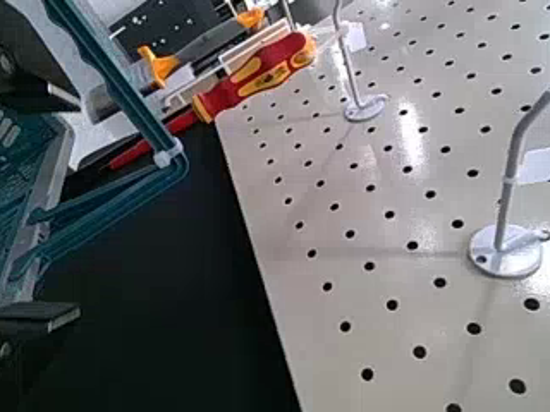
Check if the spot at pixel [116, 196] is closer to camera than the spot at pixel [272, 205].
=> yes
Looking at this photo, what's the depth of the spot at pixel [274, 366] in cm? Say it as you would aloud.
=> twenty-four centimetres
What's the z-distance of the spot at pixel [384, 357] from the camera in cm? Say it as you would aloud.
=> twenty centimetres
